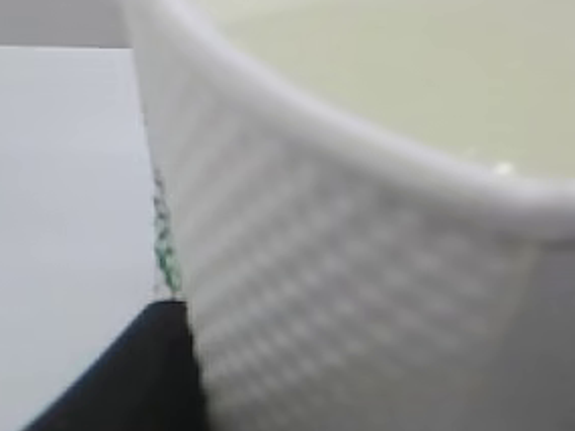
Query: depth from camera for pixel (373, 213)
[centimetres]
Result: I'd estimate 6.9 cm.
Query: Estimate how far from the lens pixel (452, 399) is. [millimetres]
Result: It's about 79 mm away.
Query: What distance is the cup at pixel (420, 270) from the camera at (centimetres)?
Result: About 7.0 cm.
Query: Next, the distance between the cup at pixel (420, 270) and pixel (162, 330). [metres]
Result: Straight line: 0.047 m.
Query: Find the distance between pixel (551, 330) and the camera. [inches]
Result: Around 2.9 in.
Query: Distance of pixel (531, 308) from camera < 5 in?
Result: Yes
